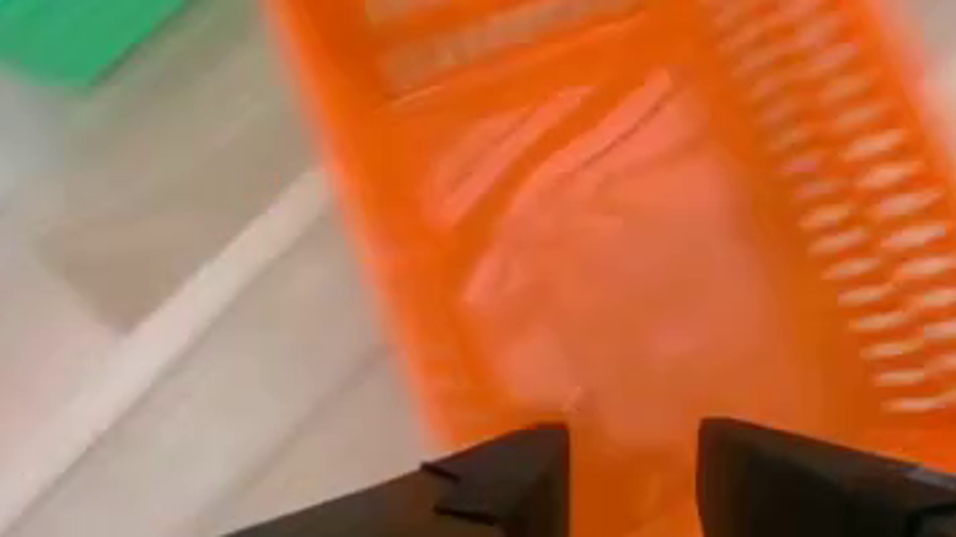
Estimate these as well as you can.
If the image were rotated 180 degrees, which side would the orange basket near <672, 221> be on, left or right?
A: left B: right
A
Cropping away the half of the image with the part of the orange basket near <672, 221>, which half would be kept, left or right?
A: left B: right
A
